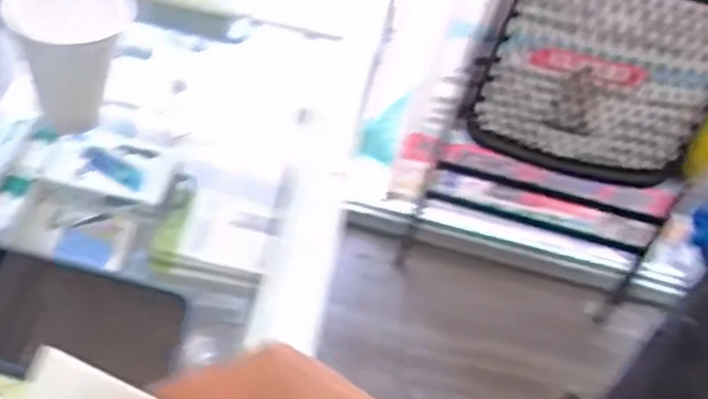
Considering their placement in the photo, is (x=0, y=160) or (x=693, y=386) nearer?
(x=0, y=160)

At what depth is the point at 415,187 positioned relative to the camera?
1874mm

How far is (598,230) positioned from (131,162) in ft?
4.307

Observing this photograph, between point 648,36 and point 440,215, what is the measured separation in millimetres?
637

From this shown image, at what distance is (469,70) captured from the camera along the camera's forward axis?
5.275 ft

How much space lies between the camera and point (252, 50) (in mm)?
1219

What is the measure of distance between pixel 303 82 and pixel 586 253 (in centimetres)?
93.8

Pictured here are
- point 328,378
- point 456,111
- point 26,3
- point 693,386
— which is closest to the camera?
point 328,378

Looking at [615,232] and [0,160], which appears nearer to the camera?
[0,160]

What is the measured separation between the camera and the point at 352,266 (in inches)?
71.22

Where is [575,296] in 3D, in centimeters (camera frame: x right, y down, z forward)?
(50.2, 22.5, 203.9)

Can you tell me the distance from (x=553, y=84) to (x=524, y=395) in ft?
2.177

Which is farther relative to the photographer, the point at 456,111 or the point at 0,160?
the point at 456,111

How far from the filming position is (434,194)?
6.168 ft

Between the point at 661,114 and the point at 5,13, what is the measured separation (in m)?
1.343

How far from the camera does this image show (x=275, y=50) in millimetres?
1235

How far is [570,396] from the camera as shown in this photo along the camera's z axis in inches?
69.83

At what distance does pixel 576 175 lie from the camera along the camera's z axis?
175.5 cm

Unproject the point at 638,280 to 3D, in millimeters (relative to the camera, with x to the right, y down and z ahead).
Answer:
(608, 177, 1939)

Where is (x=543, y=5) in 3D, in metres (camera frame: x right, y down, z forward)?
(0.309, -0.326, 1.458)

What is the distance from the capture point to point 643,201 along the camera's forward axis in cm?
175.3

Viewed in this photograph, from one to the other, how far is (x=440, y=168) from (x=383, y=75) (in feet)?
1.032

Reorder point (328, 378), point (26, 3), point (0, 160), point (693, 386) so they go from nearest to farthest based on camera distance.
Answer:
1. point (328, 378)
2. point (26, 3)
3. point (0, 160)
4. point (693, 386)
